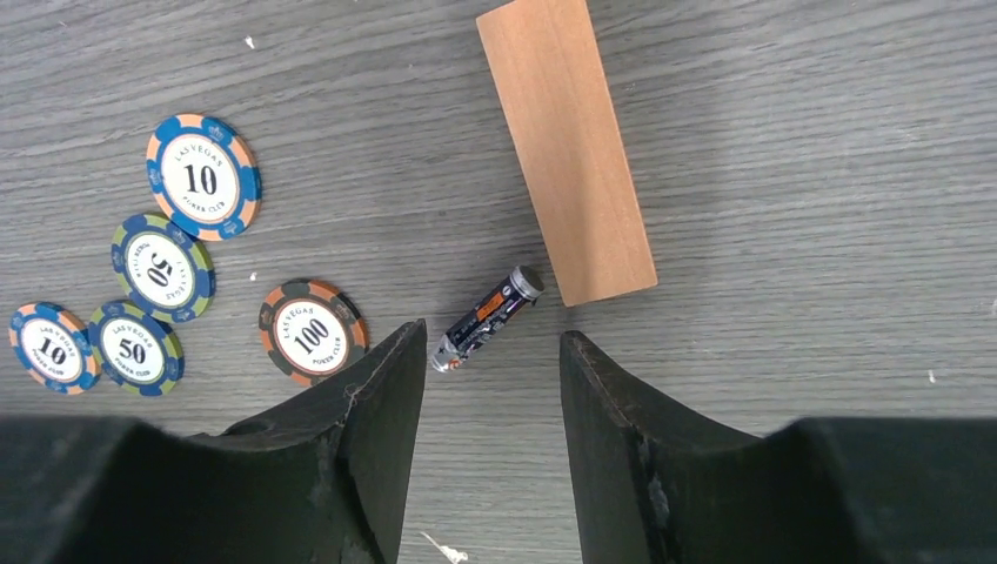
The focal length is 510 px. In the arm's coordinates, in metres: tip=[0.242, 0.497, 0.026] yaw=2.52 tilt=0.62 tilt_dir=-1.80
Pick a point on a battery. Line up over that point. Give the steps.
Battery: pixel (487, 316)
Where the gripper would land: (492, 339)
Error right in the image ≈ -0.001 m
Error up in the image ≈ 0.008 m
Image right, in the arm's axes = (cos(yaw), sin(yaw)) = (cos(2.52), sin(2.52)) = (-0.813, 0.582)
Image up, in the arm's axes = (-sin(yaw), cos(yaw)) = (-0.582, -0.813)
Move = error right × image right + error up × image up = -0.001 × (-0.813, 0.582) + 0.008 × (-0.582, -0.813) = (-0.004, -0.007) m
Target = tip + move = (0.242, 0.497) + (-0.004, -0.007) = (0.238, 0.490) m
Distance to move = √((-0.004)² + (-0.007)²) = 0.008 m
Lined up before moving (within 0.02 m)? 0.008 < 0.02, so yes
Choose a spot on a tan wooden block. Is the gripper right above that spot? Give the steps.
Tan wooden block: pixel (566, 147)
Where the gripper would land: (492, 339)
Error right in the image ≈ 0.020 m
Error up in the image ≈ 0.056 m
Image right, in the arm's axes = (cos(yaw), sin(yaw)) = (cos(2.52), sin(2.52)) = (-0.813, 0.582)
Image up, in the arm's axes = (-sin(yaw), cos(yaw)) = (-0.582, -0.813)
Move = error right × image right + error up × image up = 0.020 × (-0.813, 0.582) + 0.056 × (-0.582, -0.813) = (-0.049, -0.034) m
Target = tip + move = (0.242, 0.497) + (-0.049, -0.034) = (0.193, 0.463) m
Distance to move = √((-0.049)² + (-0.034)²) = 0.060 m
Lined up (within 0.02 m)? 0.060 ≥ 0.02, so no
